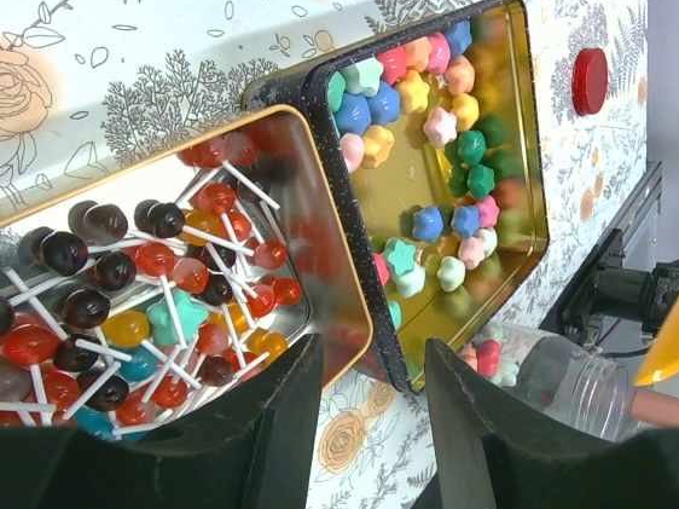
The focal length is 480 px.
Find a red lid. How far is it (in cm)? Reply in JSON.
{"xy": [592, 76], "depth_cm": 46.2}
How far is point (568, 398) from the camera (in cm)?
26.5
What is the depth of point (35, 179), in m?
0.159
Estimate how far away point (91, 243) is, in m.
0.169
